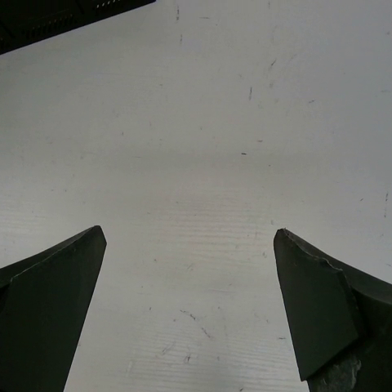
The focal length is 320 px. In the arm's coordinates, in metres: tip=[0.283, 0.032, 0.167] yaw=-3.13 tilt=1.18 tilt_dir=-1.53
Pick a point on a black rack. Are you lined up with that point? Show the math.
Black rack: at (14, 25)
Where the gripper would land, going straight down: (205, 265)
Gap right in the image: about -0.202 m
Gap up in the image: about 0.248 m
Image right, in the arm's axes = (cos(yaw), sin(yaw)) = (cos(-3.13), sin(-3.13)) = (-1.000, -0.012)
Image up, in the arm's axes = (-sin(yaw), cos(yaw)) = (0.012, -1.000)
Move = gap right * image right + gap up * image up = -0.202 * (-1.000, -0.012) + 0.248 * (0.012, -1.000) = (0.205, -0.246) m
Goal = tip + move = (0.283, 0.032) + (0.205, -0.246) = (0.488, -0.214) m
Distance to move = sqrt(0.205^2 + (-0.246)^2) = 0.320 m
Lined up (within 0.02 m)? 0.320 >= 0.02, so no
